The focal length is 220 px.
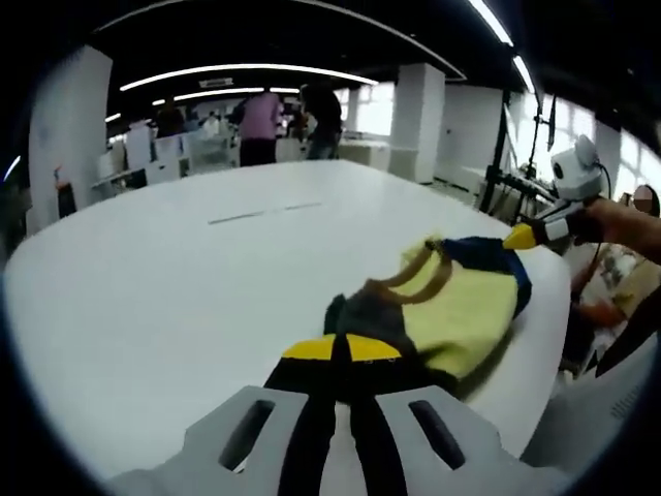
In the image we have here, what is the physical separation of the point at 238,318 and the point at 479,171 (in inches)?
101.78

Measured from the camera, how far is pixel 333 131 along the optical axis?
209.9 cm

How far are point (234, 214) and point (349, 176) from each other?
50.5cm

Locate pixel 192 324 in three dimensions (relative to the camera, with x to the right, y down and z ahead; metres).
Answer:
(-0.164, 0.091, 0.192)

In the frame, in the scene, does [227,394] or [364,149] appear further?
[364,149]

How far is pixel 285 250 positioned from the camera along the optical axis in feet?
1.121

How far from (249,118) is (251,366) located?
2.110 meters

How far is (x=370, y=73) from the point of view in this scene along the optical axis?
172.45 inches

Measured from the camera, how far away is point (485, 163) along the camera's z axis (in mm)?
3624

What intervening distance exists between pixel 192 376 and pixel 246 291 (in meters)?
0.130

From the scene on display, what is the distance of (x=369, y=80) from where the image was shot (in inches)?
177.99

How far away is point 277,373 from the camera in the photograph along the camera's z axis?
74mm

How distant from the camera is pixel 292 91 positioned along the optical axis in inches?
193.43

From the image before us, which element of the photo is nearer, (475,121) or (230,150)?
(230,150)

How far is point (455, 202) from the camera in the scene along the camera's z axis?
0.678m

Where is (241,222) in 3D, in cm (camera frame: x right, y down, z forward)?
(-20.3, -4.3, 41.9)

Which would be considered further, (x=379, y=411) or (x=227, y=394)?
(x=227, y=394)

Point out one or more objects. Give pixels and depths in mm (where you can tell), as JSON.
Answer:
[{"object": "yellow-and-navy fabric garment", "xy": [465, 304]}, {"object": "very wide white bench", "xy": [187, 269], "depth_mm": 273}]
